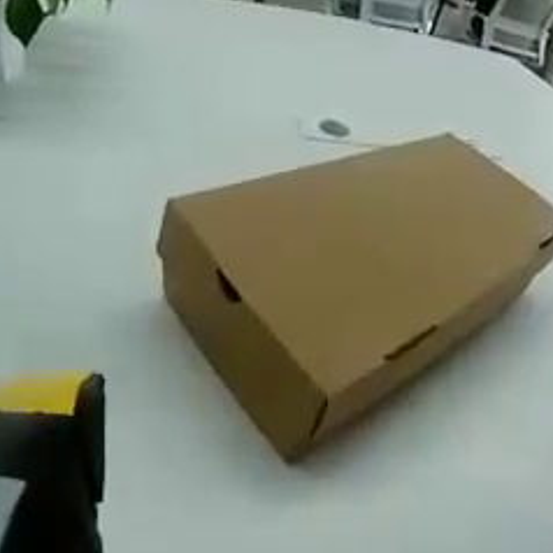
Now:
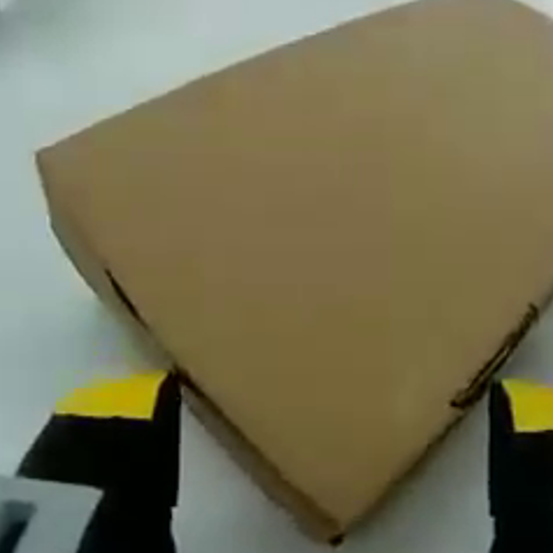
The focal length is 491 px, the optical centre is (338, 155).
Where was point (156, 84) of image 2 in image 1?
[122, 204]
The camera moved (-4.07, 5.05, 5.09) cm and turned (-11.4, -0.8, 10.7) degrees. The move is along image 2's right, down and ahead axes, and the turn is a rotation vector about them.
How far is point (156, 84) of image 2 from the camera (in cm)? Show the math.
Match in image 1: (122, 204)
Lens distortion: too large to triangulate
Depth: about 35.3 cm
